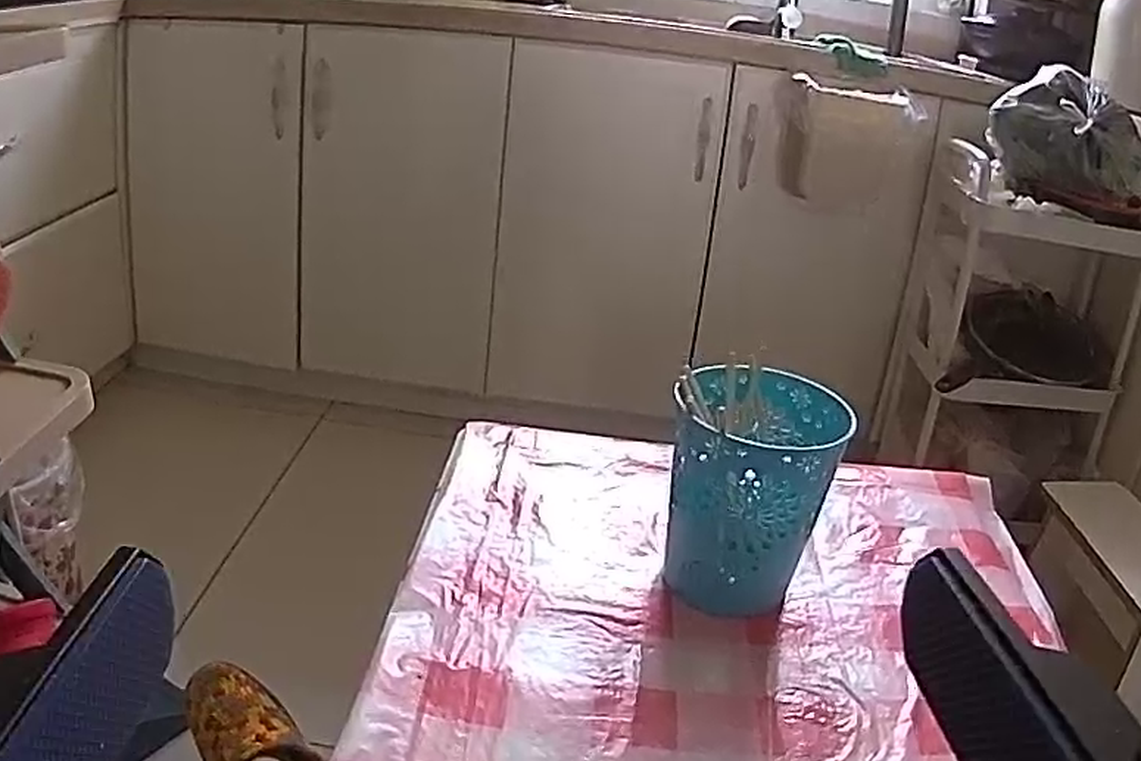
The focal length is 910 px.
Prompt: If a grasp were aimed at the exact centre of this view, on which side of the gripper would the blue perforated cup be, right or left? Return JSON.
Response: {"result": "right"}

Prompt: Suppose the blue perforated cup gets nudged to the left in the picture; would it end up more centred? Return JSON.
Response: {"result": "yes"}

